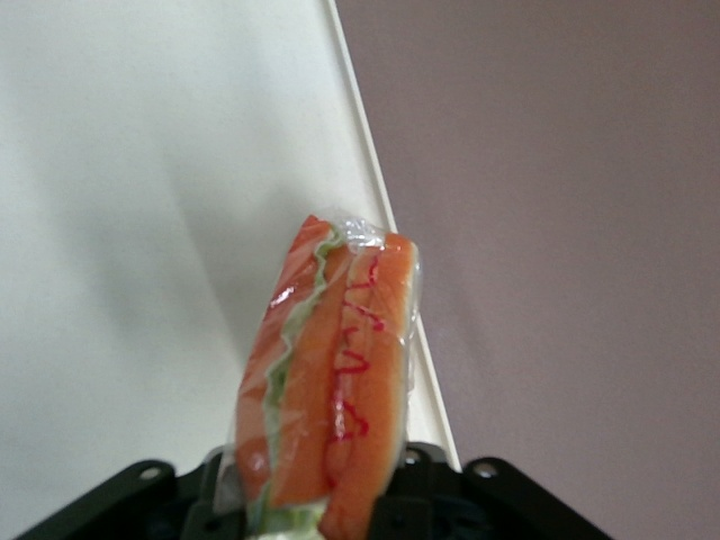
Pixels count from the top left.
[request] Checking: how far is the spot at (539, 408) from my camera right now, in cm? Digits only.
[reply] 25.4
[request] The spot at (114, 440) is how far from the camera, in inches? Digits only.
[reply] 8.9
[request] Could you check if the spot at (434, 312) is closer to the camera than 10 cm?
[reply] no
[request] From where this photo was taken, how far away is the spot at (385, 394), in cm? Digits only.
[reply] 11.5
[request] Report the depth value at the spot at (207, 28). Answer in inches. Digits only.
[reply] 9.0
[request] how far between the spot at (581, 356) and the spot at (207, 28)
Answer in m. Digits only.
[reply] 0.279
